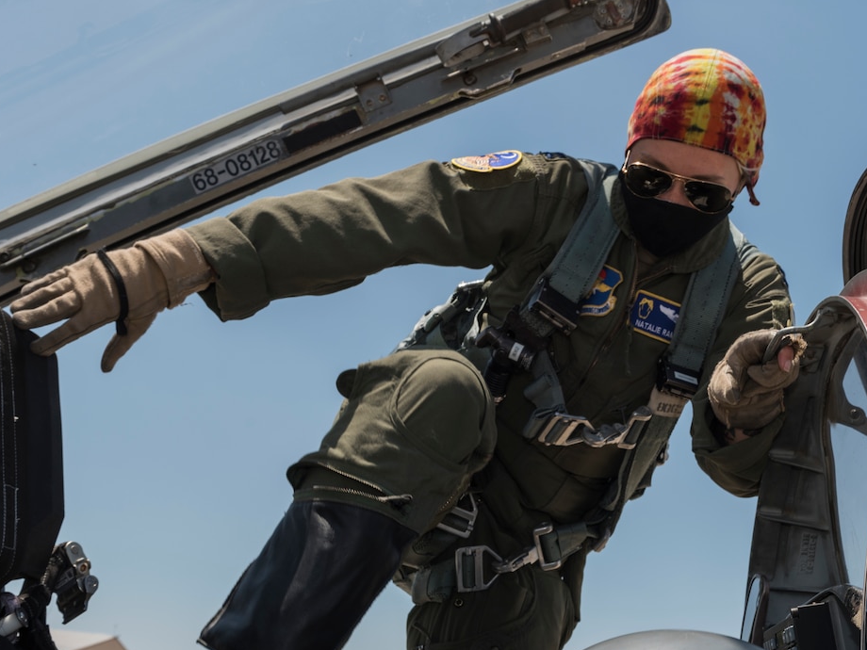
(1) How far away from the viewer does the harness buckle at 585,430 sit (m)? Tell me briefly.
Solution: Depth: 2.41 m.
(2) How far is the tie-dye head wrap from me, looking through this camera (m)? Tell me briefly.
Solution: It's about 2.34 m away.
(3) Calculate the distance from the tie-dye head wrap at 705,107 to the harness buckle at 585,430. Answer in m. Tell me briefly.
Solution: They're about 0.53 m apart.
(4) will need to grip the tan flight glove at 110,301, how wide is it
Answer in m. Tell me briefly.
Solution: Around 0.13 m across.
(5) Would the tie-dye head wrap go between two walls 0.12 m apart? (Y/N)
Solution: N.
